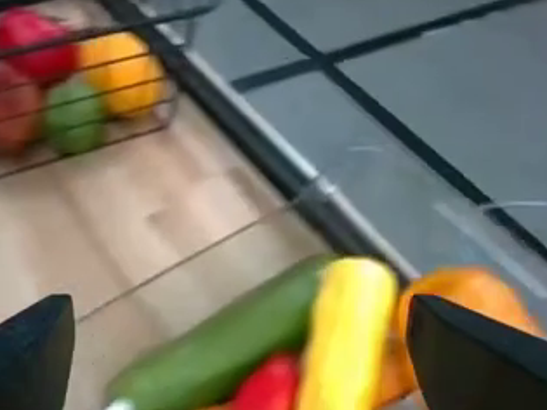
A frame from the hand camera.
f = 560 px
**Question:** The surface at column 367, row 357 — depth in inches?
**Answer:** about 11in

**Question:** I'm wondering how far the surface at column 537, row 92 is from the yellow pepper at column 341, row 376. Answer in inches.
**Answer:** about 86in

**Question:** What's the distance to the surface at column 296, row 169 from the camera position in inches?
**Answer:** about 17in

